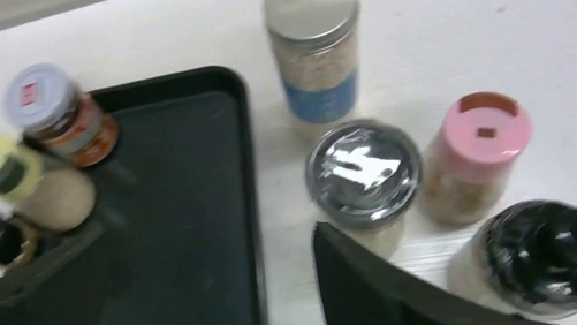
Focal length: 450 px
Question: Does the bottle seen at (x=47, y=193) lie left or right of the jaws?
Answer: Left.

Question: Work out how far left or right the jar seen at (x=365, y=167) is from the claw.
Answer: Right: 3.2 inches.

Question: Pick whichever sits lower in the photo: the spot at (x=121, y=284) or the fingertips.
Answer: The spot at (x=121, y=284).

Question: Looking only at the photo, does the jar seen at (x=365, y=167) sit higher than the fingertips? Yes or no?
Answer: Yes.

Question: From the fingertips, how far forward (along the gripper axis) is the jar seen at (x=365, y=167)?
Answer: 3.2 inches.

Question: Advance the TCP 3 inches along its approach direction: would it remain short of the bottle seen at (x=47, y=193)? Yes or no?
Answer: Yes.

